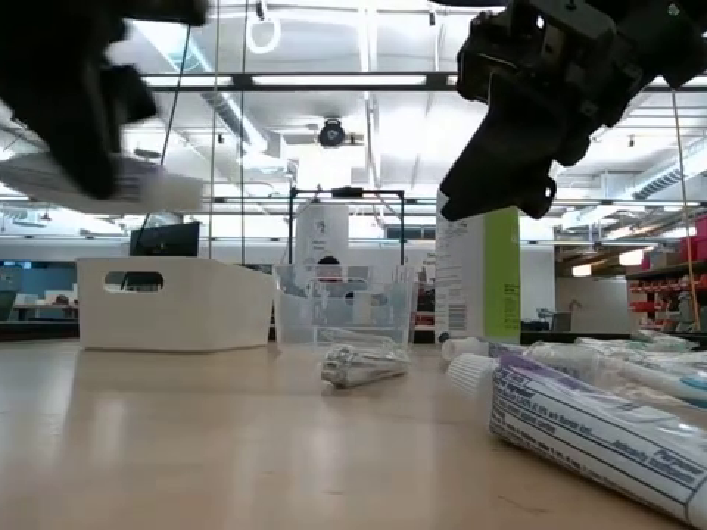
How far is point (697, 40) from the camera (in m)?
0.328
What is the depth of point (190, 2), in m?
0.255
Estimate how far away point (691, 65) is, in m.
0.337
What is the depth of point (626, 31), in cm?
31.1
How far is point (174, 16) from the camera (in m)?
0.265
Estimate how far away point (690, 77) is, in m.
0.344
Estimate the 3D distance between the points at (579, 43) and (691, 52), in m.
0.157
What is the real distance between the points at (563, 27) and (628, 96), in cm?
11.1
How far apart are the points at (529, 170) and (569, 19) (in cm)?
11.9
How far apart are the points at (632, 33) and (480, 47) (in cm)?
9.6
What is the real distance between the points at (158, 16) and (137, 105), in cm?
7.5
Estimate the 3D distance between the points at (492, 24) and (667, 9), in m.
0.117
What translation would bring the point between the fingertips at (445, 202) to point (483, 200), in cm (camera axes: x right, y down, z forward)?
2.8, -0.3, 1.4
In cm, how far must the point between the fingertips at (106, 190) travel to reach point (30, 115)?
4.2
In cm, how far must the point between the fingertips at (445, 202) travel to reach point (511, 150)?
5.2
